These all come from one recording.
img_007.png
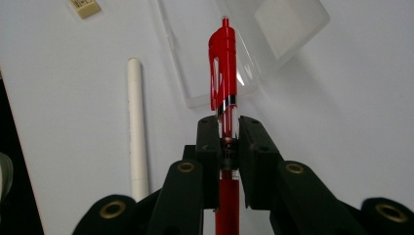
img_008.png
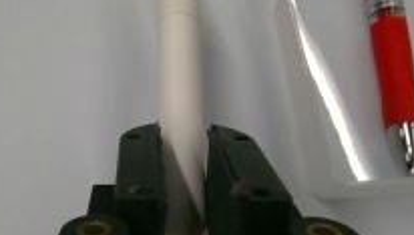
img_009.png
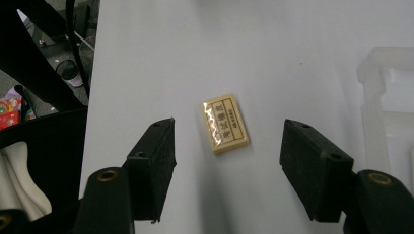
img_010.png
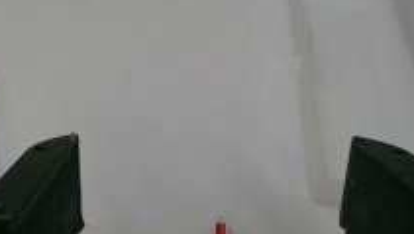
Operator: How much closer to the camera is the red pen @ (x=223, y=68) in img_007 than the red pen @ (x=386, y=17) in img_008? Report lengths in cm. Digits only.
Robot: 6.5
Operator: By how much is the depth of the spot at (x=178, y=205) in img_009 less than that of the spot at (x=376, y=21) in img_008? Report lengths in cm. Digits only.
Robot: 3.0
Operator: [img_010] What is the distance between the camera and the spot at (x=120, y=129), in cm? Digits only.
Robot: 20.3
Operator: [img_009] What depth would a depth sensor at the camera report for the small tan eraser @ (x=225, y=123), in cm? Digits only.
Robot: 13.4
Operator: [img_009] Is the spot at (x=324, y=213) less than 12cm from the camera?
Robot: yes
